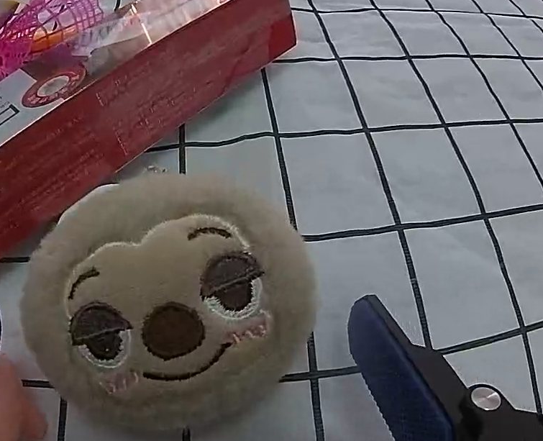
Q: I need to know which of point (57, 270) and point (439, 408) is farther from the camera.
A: point (57, 270)
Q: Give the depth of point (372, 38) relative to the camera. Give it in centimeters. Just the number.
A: 21.6
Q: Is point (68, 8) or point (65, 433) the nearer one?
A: point (65, 433)
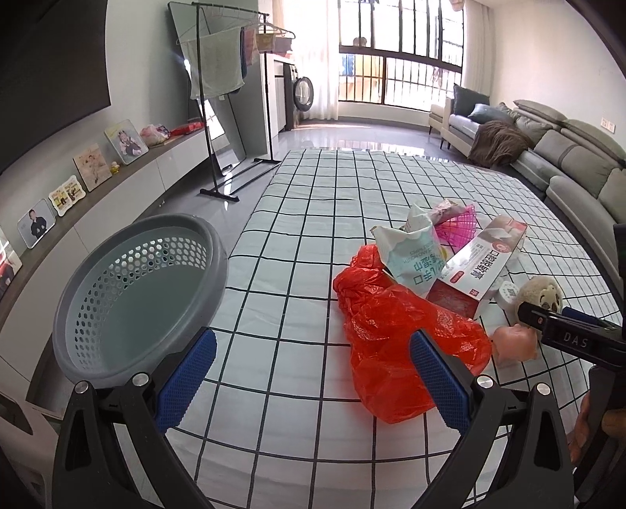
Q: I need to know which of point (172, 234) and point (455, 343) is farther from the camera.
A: point (172, 234)
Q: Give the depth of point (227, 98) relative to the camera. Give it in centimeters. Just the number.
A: 150.5
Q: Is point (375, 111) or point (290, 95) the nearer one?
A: point (290, 95)
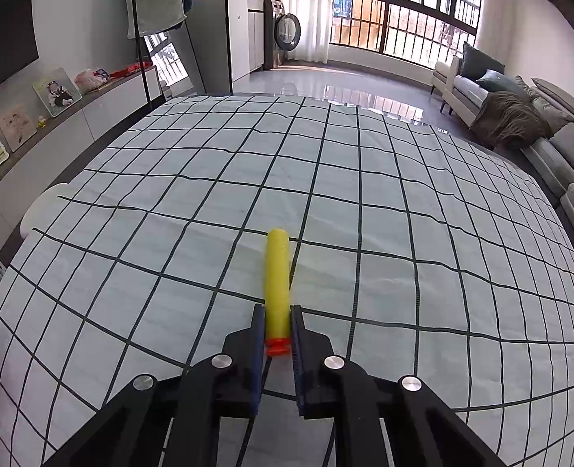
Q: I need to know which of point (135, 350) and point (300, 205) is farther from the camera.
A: point (300, 205)
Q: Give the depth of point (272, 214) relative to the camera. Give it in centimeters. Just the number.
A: 17.4
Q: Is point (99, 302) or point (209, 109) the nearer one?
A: point (99, 302)
